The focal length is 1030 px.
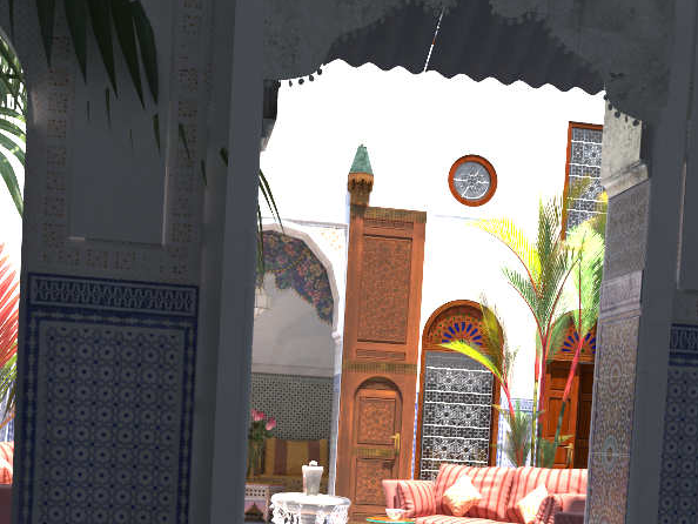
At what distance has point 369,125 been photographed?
8033mm

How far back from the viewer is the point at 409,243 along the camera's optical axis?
311 inches

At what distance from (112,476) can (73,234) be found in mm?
681

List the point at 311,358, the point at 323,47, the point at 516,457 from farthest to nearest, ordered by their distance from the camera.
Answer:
the point at 311,358
the point at 516,457
the point at 323,47

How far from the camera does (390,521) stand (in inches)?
239

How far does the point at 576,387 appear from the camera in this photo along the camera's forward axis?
8040 mm

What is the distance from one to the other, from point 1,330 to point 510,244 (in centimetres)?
381

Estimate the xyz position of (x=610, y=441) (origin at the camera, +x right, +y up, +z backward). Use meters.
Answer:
(0.77, -0.52, -2.99)

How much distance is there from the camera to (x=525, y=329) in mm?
8011

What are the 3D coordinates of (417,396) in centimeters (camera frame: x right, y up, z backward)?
(52, -100, -777)

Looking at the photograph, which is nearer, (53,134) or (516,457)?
(53,134)

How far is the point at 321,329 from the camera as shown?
10062mm

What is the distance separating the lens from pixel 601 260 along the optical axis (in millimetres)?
7138

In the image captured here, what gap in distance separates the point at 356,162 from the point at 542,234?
4.84 feet

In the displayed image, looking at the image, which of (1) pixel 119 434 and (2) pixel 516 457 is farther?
(2) pixel 516 457

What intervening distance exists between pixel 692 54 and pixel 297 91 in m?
4.85

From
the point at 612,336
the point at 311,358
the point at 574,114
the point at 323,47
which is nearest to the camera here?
the point at 323,47

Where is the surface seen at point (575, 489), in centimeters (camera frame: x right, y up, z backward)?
(143, -141, -636)

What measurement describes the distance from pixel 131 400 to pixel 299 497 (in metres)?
2.22

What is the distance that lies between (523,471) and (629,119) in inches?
154

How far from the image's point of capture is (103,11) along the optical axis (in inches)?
118

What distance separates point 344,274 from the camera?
7.82 meters

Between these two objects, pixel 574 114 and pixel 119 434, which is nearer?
pixel 119 434
